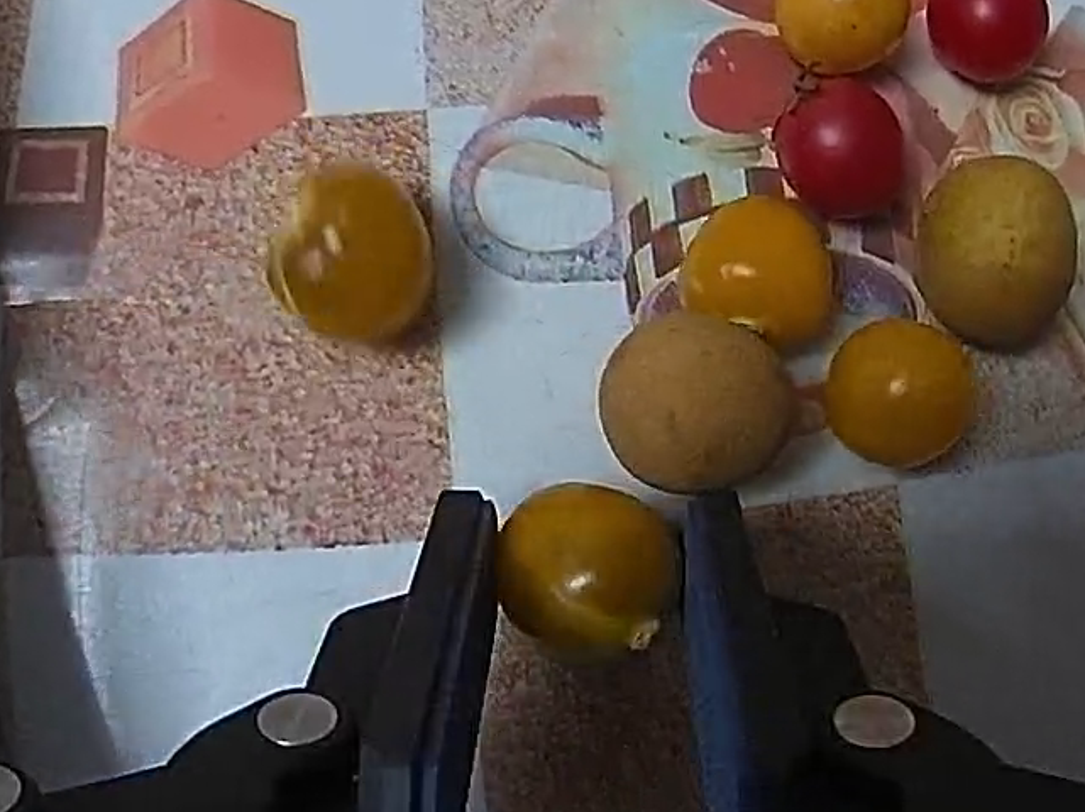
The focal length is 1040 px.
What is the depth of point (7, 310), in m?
0.139
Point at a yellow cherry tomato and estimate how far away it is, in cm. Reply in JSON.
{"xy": [588, 569], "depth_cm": 11.2}
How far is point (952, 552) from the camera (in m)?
0.150
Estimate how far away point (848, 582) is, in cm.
14.6
